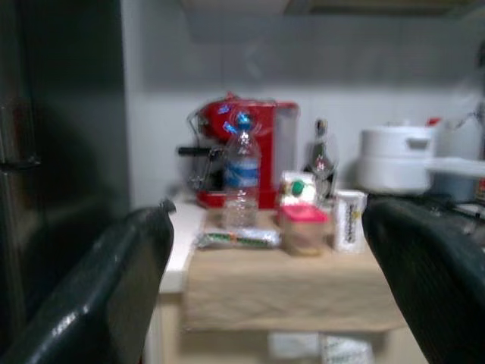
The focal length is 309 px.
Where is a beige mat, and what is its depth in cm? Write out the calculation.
Position in the image: (280, 292)
Edges: (293, 257), (293, 330)
Apparent span = 330 - 257 = 73 px
True span ~ 10.2 cm
Distance from the camera = focal length * true span / apparent span = 309 * 10.2 / 73 = 43.2 cm
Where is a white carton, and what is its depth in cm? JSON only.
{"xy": [348, 221], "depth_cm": 49.5}
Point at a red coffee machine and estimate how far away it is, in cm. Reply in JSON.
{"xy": [268, 144], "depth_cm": 76.7}
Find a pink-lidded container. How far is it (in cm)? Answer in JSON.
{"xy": [304, 227], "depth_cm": 46.9}
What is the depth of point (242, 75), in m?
0.942
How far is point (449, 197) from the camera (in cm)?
84.1
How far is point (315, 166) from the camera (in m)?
0.887
